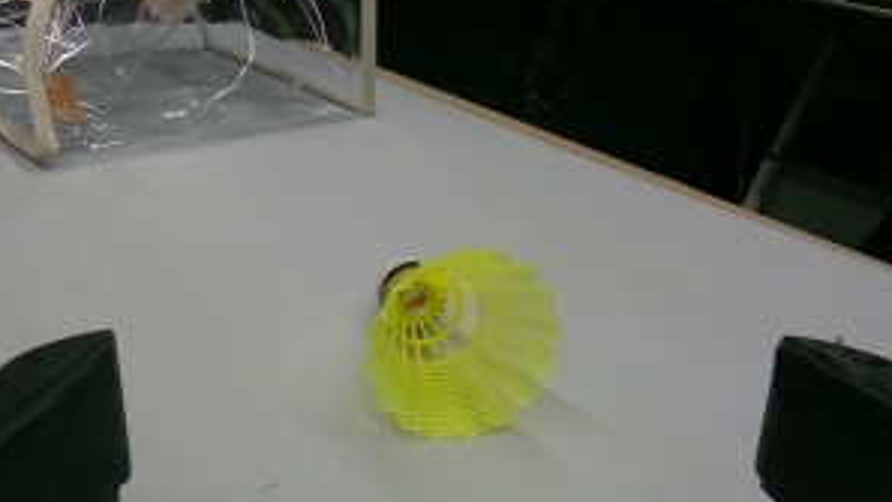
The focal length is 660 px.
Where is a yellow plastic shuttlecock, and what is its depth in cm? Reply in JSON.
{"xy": [464, 335], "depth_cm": 25.9}
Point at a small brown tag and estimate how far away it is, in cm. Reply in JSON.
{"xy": [58, 82], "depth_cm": 36.2}
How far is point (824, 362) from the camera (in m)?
0.081
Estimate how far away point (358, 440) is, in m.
0.212
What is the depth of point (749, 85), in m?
1.591
